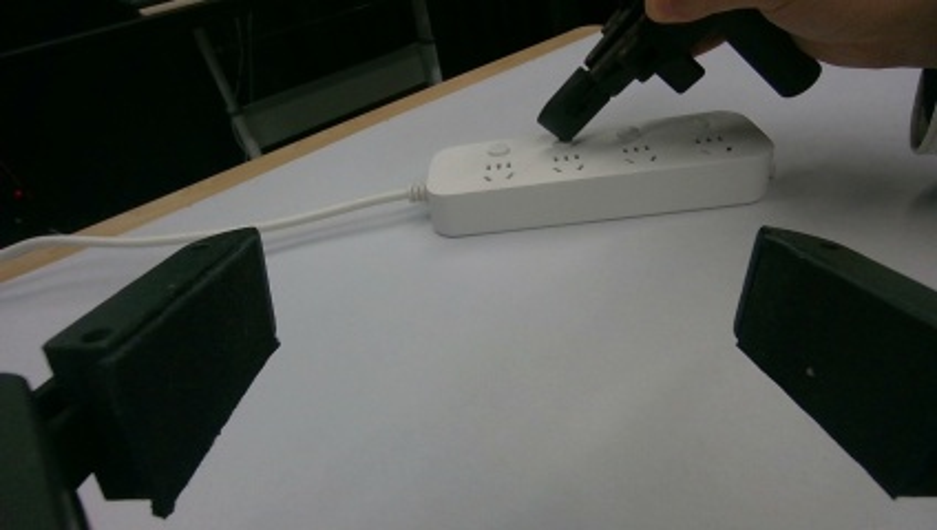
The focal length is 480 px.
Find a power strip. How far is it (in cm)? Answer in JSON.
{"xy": [683, 162], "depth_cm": 27.3}
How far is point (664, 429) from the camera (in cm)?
18.2
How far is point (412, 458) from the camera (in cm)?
19.1
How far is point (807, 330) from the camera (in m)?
0.08
